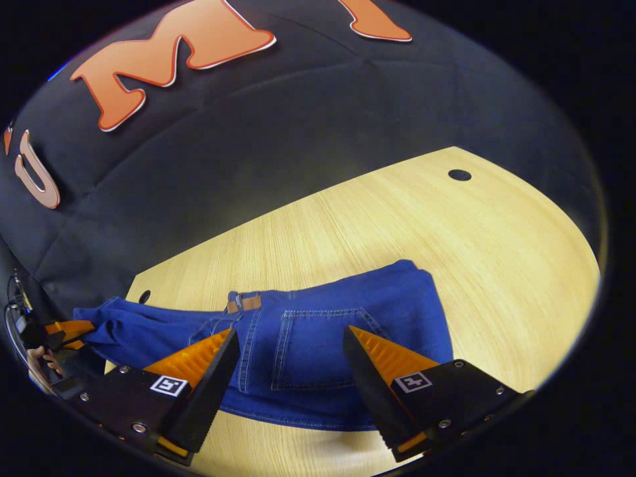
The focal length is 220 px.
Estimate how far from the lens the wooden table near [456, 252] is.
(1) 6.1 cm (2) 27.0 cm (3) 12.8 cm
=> (2) 27.0 cm
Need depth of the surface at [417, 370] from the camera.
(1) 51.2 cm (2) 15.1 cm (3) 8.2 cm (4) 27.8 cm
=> (3) 8.2 cm
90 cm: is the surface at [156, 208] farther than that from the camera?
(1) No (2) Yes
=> (1) No
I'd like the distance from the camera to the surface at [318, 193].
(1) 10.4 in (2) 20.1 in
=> (2) 20.1 in
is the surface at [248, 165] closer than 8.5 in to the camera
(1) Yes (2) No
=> (2) No
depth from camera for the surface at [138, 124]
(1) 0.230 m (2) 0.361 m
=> (1) 0.230 m
